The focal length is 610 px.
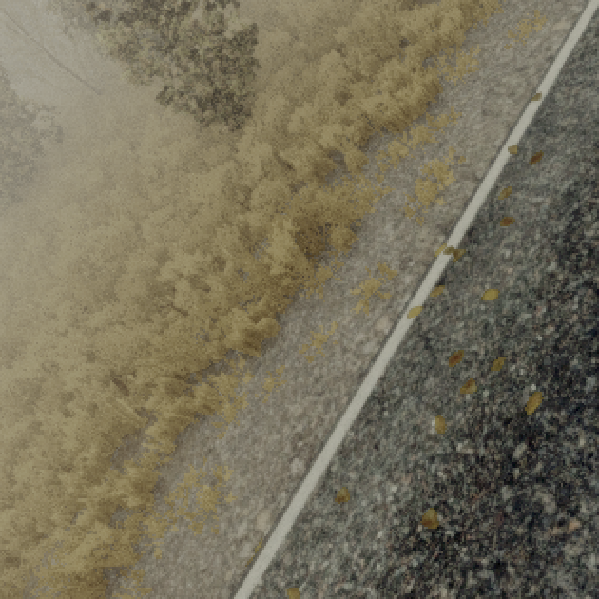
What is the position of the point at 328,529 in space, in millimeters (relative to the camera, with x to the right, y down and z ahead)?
(248, 1701, 4578)

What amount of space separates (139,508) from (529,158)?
5280 millimetres

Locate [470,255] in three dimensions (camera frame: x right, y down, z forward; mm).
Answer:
(1508, -384, 5108)

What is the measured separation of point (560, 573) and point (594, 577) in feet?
0.63

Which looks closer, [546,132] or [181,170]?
[546,132]

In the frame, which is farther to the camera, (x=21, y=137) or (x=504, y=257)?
(x=21, y=137)

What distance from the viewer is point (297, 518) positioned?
4.90 m

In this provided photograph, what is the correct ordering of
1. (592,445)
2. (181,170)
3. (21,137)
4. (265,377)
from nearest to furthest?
(592,445) → (265,377) → (181,170) → (21,137)

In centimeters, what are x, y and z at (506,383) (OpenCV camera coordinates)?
(146, 59, 407)

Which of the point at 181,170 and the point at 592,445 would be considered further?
the point at 181,170

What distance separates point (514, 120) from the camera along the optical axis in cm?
594

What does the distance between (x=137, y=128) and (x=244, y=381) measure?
1053 centimetres

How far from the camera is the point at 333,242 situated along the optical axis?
276 inches

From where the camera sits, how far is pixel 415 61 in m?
7.68

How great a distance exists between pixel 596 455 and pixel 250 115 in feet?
28.1

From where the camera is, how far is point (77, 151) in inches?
700

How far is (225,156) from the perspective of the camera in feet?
34.3

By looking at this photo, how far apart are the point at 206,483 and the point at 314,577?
82.0 inches

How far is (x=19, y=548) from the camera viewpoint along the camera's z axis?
26.2 ft

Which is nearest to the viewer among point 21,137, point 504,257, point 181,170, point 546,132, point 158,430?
point 504,257

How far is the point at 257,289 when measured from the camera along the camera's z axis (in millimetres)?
7007

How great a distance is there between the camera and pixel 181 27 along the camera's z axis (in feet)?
30.9

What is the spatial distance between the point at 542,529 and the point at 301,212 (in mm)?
4400
